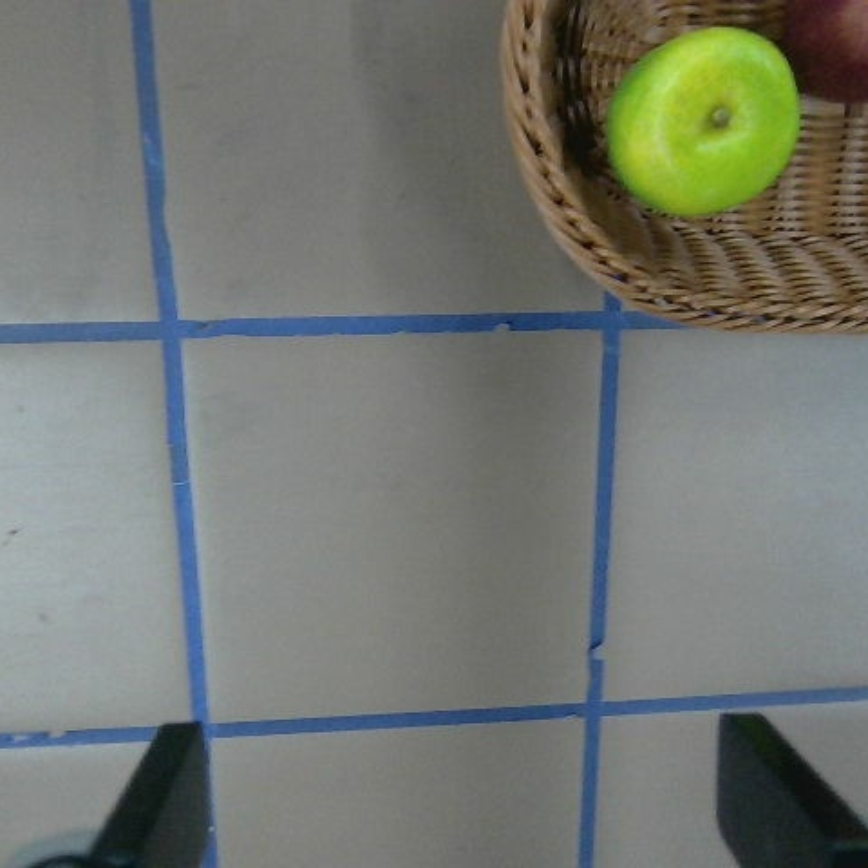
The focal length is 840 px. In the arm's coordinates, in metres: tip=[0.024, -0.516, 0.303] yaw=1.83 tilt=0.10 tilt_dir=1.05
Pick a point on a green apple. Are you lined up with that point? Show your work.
Green apple: pixel (706, 113)
Spot straight below the gripper: (376, 440)
Error right in the picture ≈ 0.138 m
Error up in the picture ≈ 0.152 m
Picture right, in the arm's axes = (cos(yaw), sin(yaw)) = (cos(1.83), sin(1.83)) = (-0.256, 0.967)
Picture up, in the arm's axes = (-sin(yaw), cos(yaw)) = (-0.967, -0.256)
Move = error right × picture right + error up × picture up = 0.138 × (-0.256, 0.967) + 0.152 × (-0.967, -0.256) = (-0.182, 0.095) m
Goal = tip + move = (0.024, -0.516) + (-0.182, 0.095) = (-0.158, -0.421) m
Distance to move = √((-0.182)² + 0.095²) = 0.205 m
Lined up (within 0.02 m)? 0.205 ≥ 0.02, so no
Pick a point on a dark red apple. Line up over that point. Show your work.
Dark red apple: pixel (854, 49)
Spot straight below the gripper: (376, 440)
Error right in the picture ≈ 0.211 m
Error up in the picture ≈ 0.180 m
Picture right, in the arm's axes = (cos(yaw), sin(yaw)) = (cos(1.83), sin(1.83)) = (-0.256, 0.967)
Picture up, in the arm's axes = (-sin(yaw), cos(yaw)) = (-0.967, -0.256)
Move = error right × picture right + error up × picture up = 0.211 × (-0.256, 0.967) + 0.180 × (-0.967, -0.256) = (-0.228, 0.158) m
Goal = tip + move = (0.024, -0.516) + (-0.228, 0.158) = (-0.204, -0.358) m
Distance to move = √((-0.228)² + 0.158²) = 0.277 m
Lined up to begin with (within 0.02 m)? 0.277 ≥ 0.02, so no
